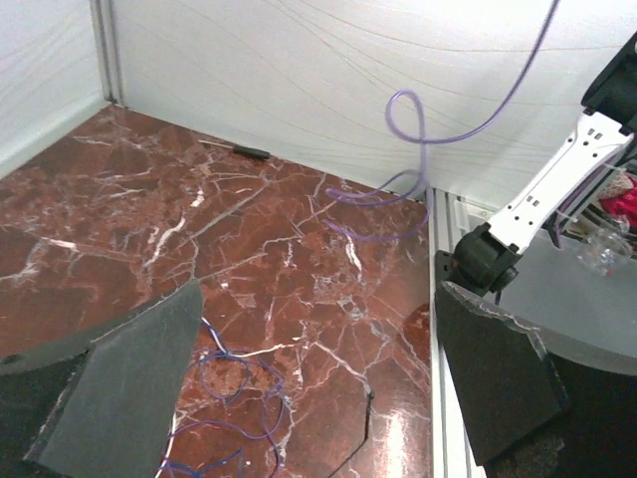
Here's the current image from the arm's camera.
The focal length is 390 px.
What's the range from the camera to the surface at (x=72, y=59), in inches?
28.0in.
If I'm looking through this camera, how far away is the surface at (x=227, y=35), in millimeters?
728mm.
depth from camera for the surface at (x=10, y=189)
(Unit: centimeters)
58.3cm.
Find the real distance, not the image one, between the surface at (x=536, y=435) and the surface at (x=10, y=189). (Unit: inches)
28.6in.
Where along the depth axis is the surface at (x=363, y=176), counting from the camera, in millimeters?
853mm.
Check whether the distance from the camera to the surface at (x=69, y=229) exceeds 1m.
Nope.
